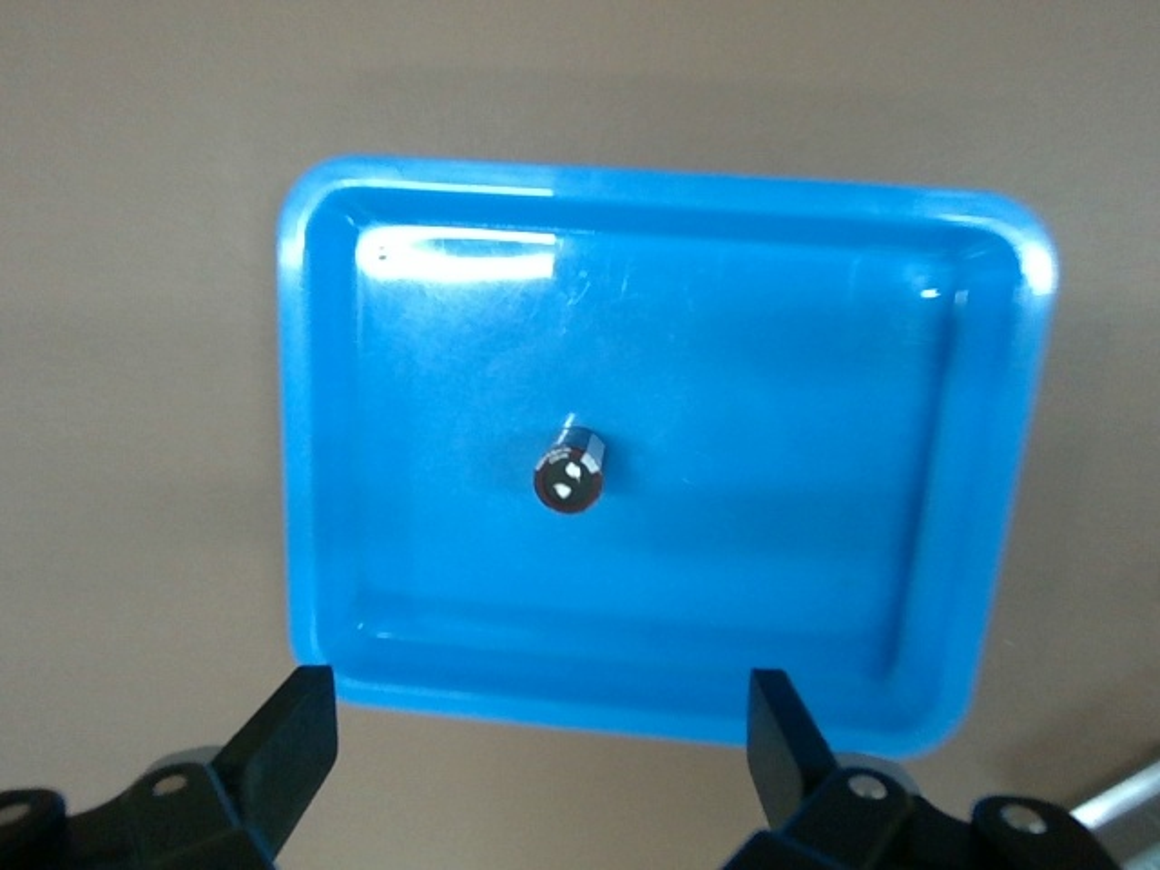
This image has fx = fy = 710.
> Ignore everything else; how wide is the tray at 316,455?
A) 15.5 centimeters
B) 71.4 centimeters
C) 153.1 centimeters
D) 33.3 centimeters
D) 33.3 centimeters
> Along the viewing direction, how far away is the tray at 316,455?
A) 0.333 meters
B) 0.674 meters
A) 0.333 meters
